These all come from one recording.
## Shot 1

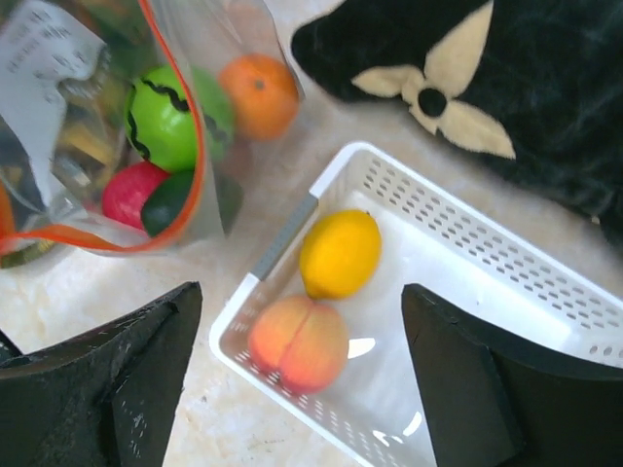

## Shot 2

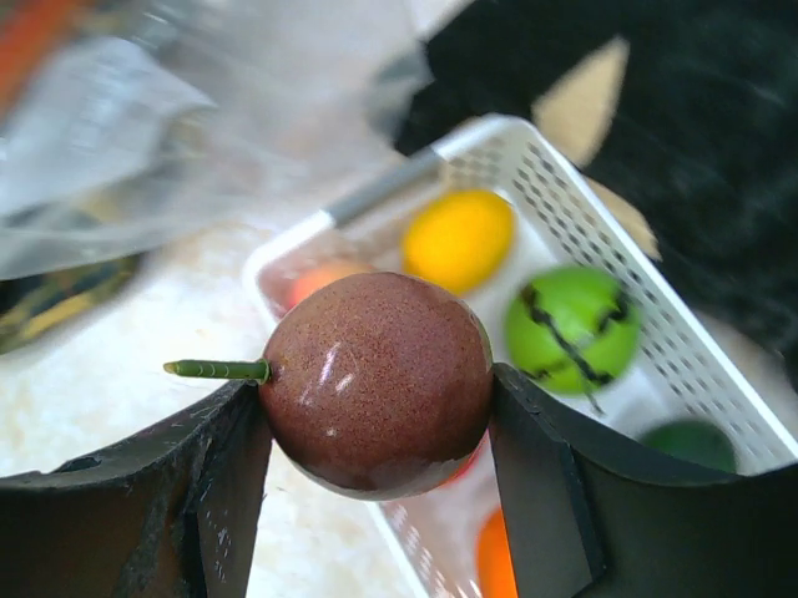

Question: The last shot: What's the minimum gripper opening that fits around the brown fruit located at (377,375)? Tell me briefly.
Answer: The real width of the brown fruit located at (377,375) is roughly 5.8 centimetres.

